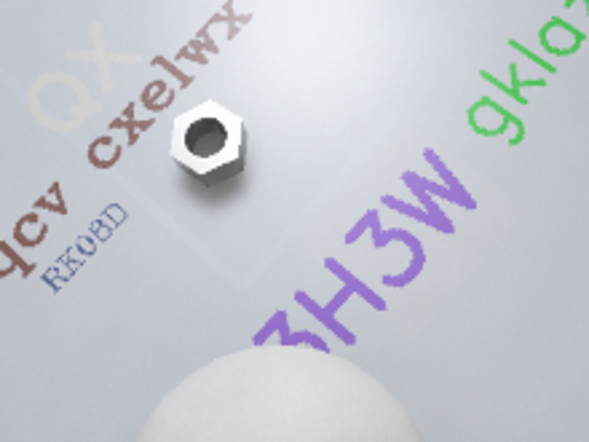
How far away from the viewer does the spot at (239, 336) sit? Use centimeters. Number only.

20.2

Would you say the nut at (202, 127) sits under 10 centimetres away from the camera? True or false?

false

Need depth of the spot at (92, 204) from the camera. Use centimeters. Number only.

22.0

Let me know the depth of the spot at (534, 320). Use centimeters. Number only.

19.6

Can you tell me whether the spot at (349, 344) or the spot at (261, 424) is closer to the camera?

spot at (261, 424)

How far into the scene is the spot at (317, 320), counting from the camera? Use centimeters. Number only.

20.2

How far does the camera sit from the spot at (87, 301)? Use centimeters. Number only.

21.0

